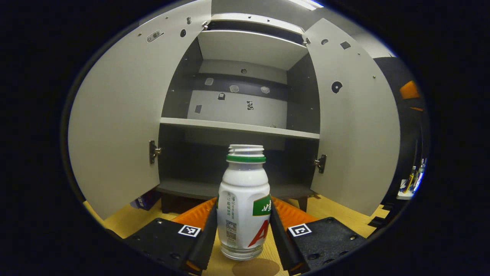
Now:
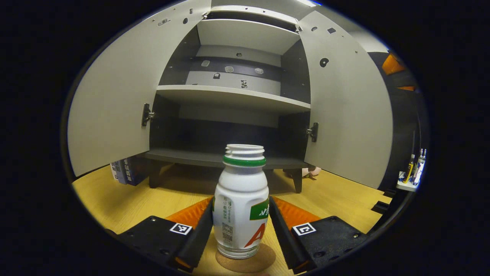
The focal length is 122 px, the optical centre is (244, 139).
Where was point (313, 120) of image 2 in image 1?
[321, 152]
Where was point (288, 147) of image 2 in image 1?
[295, 173]
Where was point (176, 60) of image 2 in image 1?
[178, 80]
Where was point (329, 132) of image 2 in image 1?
[336, 165]
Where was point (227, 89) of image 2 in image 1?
[235, 125]
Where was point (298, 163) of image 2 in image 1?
[304, 191]
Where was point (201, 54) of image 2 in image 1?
[204, 70]
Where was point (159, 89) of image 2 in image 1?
[162, 121]
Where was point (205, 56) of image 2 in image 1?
[209, 73]
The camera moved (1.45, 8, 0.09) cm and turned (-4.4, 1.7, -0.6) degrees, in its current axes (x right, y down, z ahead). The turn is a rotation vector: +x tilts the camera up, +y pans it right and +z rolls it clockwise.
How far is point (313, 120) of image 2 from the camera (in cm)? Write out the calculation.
In image 1: (321, 152)
Lens distortion: too large to triangulate
Depth by eye ≈ 31.3 cm
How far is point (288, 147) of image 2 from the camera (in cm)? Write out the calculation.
In image 1: (295, 173)
Lens distortion: too large to triangulate
Depth by eye ≈ 44.1 cm
